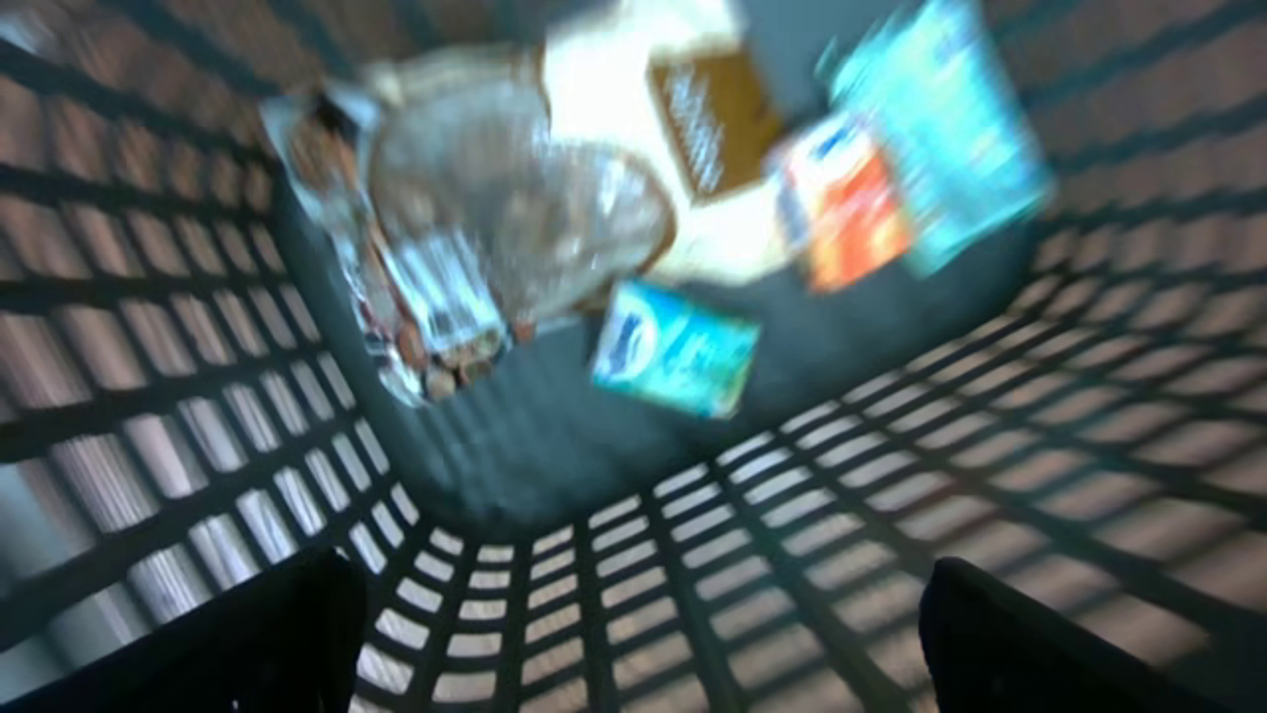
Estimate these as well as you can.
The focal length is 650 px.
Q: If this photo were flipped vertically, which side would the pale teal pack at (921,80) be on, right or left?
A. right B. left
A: A
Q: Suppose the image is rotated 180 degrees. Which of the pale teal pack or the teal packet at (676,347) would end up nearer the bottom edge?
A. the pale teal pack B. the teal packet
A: A
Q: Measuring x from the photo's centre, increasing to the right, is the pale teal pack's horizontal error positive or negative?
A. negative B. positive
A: B
